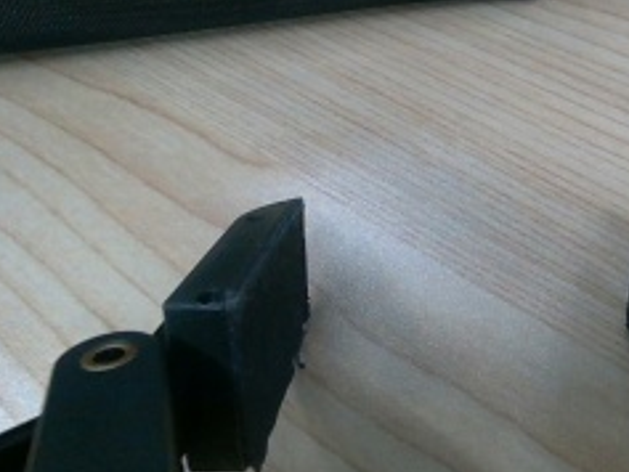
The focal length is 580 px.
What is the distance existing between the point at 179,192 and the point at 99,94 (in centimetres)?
3.7

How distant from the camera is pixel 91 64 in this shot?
0.149 metres

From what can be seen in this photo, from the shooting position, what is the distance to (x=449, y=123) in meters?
0.125

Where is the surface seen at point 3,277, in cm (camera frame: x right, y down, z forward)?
(-5.9, 0.8, 12.3)

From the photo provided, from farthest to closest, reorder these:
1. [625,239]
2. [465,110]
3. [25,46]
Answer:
[25,46]
[465,110]
[625,239]

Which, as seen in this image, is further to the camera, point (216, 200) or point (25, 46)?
point (25, 46)

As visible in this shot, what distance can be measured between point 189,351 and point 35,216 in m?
0.079

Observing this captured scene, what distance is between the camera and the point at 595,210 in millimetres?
109

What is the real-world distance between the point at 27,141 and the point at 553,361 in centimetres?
12.0

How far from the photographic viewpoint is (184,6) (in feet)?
0.465

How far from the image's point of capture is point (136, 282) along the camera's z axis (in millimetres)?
117

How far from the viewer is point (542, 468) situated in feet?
0.293

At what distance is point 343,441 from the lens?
0.097 metres

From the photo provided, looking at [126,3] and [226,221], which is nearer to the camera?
[226,221]

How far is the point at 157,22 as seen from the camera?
145 millimetres

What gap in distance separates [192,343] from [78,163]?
0.084 metres

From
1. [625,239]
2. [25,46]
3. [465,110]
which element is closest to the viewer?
[625,239]

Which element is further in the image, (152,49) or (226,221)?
(152,49)

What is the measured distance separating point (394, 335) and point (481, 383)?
0.018 meters

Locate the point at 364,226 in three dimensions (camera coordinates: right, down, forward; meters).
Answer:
(0.010, -0.002, 0.115)

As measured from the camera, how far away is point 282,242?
3.17 inches

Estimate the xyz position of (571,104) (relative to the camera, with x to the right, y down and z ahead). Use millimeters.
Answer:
(58, -30, 122)

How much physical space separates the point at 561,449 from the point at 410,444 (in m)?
0.025
